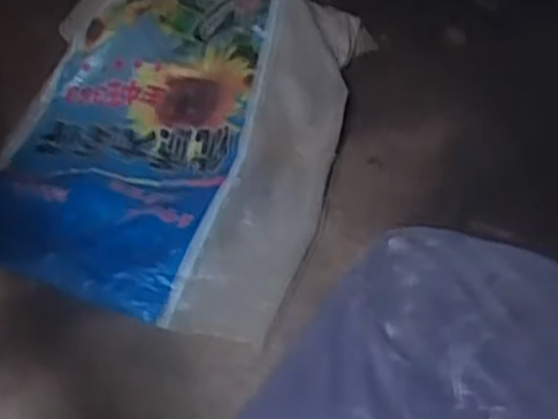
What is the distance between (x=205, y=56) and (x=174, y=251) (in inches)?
15.66

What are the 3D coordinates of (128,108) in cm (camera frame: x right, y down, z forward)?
(-25.2, -16.8, 136.2)

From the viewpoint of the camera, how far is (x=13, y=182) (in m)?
1.240

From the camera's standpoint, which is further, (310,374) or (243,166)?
(243,166)

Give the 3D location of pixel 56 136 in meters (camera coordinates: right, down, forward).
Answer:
(-0.366, -0.120, 1.339)

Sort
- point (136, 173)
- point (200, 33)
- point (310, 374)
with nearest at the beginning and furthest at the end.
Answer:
1. point (310, 374)
2. point (136, 173)
3. point (200, 33)

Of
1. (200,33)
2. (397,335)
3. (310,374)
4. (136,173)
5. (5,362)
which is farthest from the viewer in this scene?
(200,33)

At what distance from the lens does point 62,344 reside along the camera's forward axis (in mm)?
1048

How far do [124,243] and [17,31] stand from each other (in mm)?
552

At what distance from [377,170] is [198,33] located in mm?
429

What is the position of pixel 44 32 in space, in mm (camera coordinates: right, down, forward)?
(-435, -327, 1509)

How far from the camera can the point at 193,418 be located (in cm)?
99.4

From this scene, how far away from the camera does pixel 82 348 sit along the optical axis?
1052 millimetres

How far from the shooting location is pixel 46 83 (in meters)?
1.487

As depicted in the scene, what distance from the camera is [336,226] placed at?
1204mm

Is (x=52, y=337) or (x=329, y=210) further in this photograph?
(x=329, y=210)

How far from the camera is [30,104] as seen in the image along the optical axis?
1466 mm

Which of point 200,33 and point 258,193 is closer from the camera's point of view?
point 258,193

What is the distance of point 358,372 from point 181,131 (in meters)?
0.833

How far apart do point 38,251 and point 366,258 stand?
72.2 centimetres

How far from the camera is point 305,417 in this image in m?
0.606

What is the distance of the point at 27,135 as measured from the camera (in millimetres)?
1320

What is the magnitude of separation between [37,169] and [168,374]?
431 millimetres
